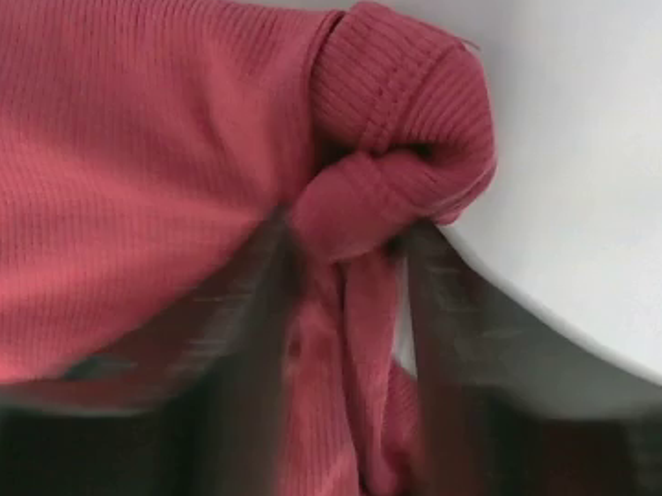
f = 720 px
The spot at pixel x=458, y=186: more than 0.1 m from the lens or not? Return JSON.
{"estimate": true}
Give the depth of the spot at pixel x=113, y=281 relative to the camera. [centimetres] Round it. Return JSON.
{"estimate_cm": 16}
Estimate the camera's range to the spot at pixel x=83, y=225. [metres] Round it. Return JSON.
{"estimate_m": 0.16}
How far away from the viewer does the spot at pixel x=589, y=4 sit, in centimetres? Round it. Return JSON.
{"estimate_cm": 14}
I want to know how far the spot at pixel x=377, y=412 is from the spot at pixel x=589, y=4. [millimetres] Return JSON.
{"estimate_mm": 96}
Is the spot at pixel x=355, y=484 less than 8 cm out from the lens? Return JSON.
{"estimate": false}
